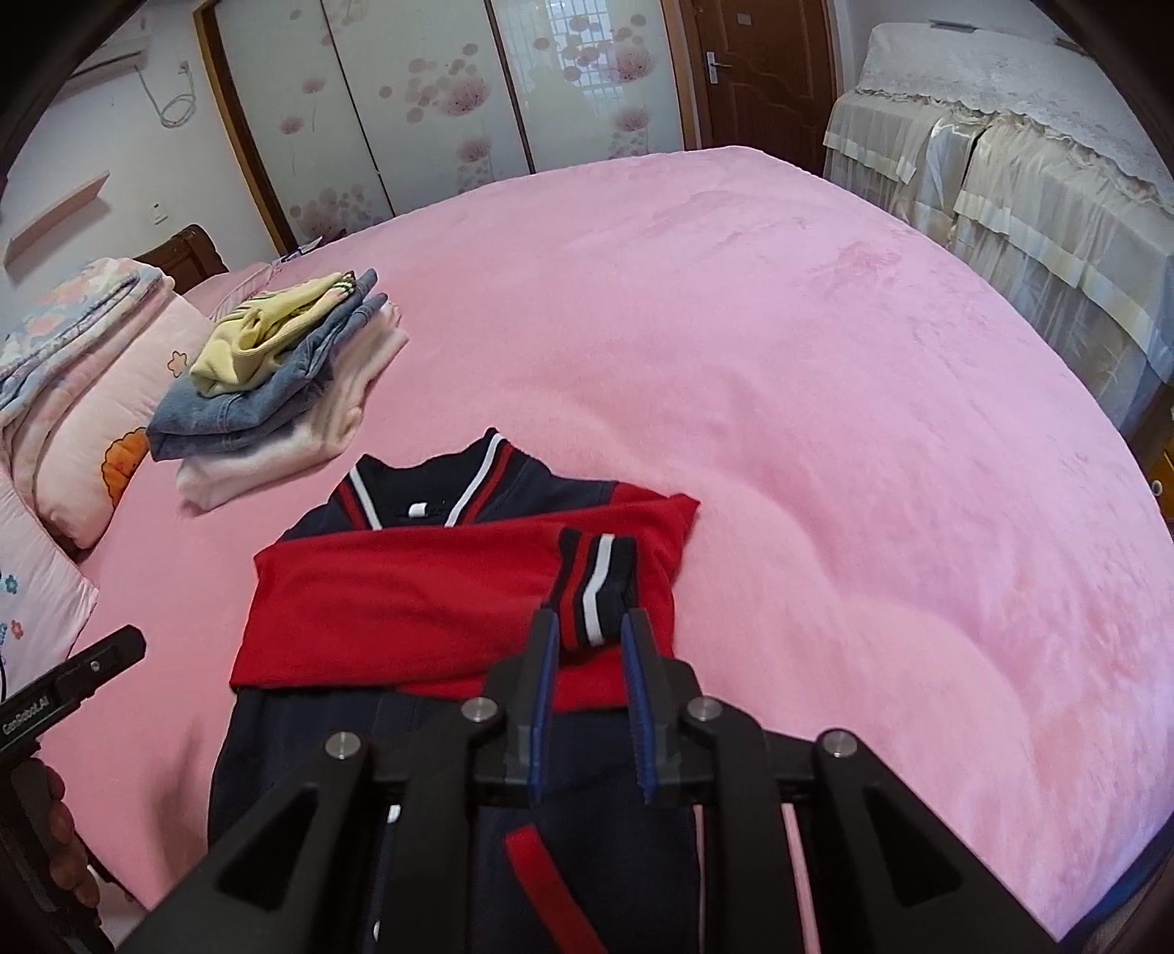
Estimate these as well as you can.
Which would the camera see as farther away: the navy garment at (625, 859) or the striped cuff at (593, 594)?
Between the navy garment at (625, 859) and the striped cuff at (593, 594), the greater distance from the camera belongs to the striped cuff.
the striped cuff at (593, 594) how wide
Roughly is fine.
The breadth of the striped cuff at (593, 594) is about 4 centimeters.
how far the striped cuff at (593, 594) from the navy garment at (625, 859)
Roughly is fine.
Taking depth into account, the striped cuff at (593, 594) and the navy garment at (625, 859) are 13 centimeters apart.
